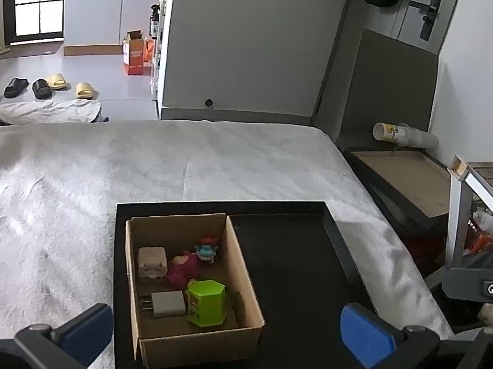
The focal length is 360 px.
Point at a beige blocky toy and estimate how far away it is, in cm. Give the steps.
Position in the image: (151, 263)
Opposite edges: (152, 247), (152, 279)
Span in the image = 279 - 247 = 32 px
Physical span ≈ 4.8 cm
Depth = focal length * physical span / span in the image = 360 * 4.8 / 32 = 54.0 cm
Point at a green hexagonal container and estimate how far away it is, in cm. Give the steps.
Position in the image: (207, 301)
Opposite edges: (187, 305), (226, 301)
Span in the image = sqrt((226 - 187)^2 + (305 - 301)^2) = 39 px
Physical span ≈ 5.4 cm
Depth = focal length * physical span / span in the image = 360 * 5.4 / 39 = 49.8 cm
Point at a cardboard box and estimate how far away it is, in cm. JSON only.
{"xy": [194, 342], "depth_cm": 39.3}
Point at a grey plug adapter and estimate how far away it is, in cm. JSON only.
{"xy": [167, 304], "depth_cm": 48.8}
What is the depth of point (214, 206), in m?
0.657
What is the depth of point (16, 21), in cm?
258.4
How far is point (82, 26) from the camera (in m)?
2.435
